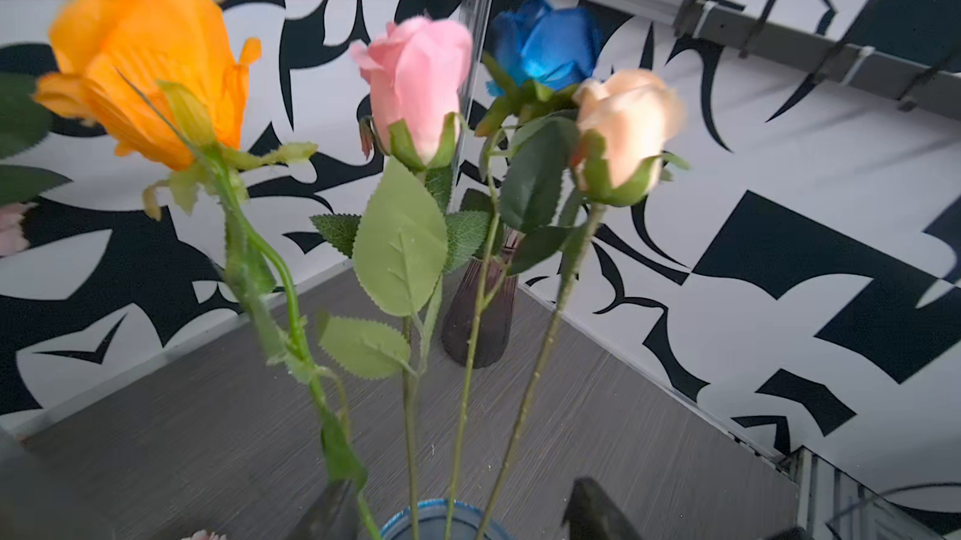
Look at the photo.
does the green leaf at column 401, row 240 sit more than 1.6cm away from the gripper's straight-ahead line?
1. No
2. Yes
2.
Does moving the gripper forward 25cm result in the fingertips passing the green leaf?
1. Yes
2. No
1.
